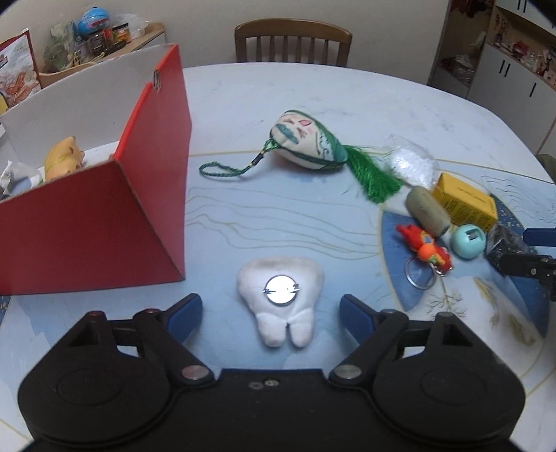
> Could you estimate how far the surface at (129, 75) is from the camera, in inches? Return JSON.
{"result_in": 8.1}
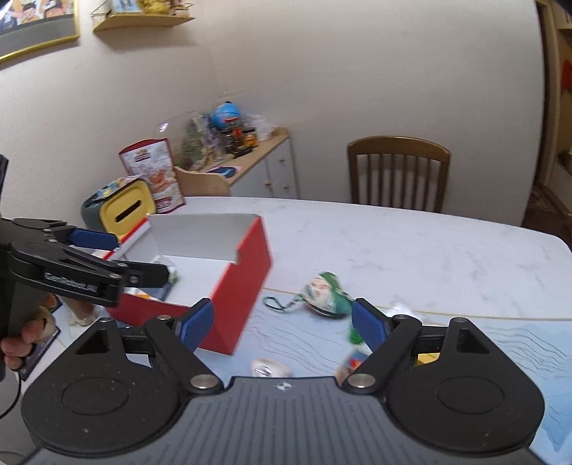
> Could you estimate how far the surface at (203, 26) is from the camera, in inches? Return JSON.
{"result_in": 38.3}
